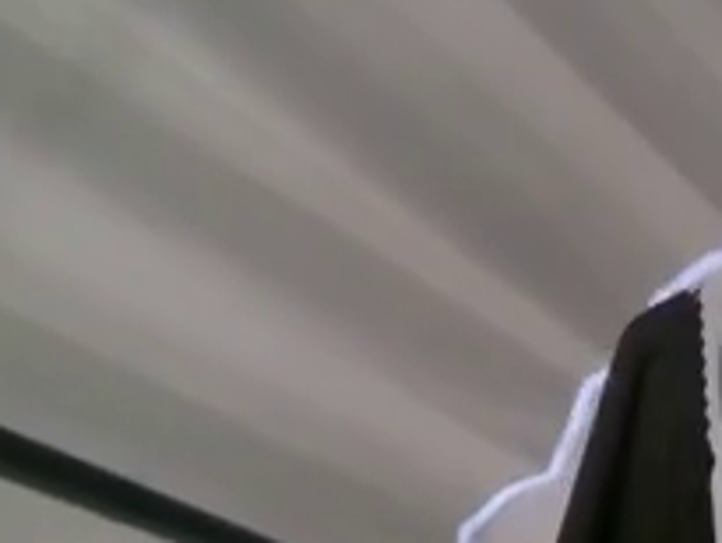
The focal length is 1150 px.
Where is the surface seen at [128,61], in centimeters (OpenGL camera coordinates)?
(-19.5, 18.3, -109.6)

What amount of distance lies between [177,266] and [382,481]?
1.430 feet

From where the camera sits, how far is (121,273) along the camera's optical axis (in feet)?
3.932

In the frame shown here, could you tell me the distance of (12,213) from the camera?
1123 mm

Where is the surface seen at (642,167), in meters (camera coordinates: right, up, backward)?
(0.345, 0.128, -1.359)

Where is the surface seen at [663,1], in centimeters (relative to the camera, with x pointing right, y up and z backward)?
(34.7, 30.8, -127.8)

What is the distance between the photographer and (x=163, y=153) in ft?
3.799

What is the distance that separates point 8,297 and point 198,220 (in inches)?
7.39

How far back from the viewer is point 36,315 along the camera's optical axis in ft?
3.913

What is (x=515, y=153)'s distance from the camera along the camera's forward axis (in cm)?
131.7

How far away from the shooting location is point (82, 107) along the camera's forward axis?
1.107m

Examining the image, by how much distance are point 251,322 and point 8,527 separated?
1.064 feet

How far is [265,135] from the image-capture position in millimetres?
1175

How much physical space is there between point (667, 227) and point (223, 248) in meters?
0.568

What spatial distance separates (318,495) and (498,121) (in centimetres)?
50.8

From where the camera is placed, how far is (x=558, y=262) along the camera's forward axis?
1.392 m

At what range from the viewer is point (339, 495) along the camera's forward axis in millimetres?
1448

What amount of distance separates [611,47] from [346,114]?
1.035 feet
